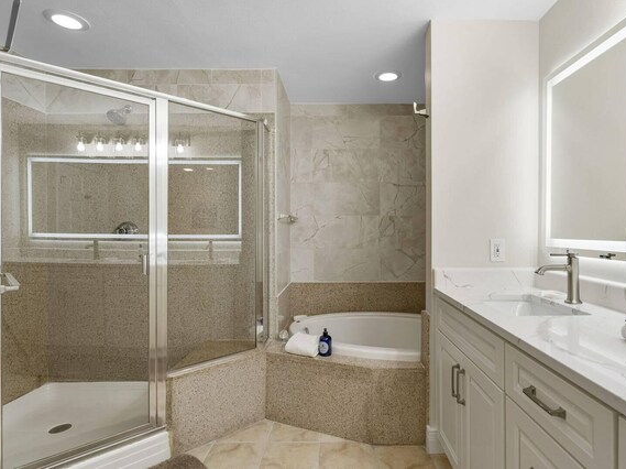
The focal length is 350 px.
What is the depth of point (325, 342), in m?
2.100
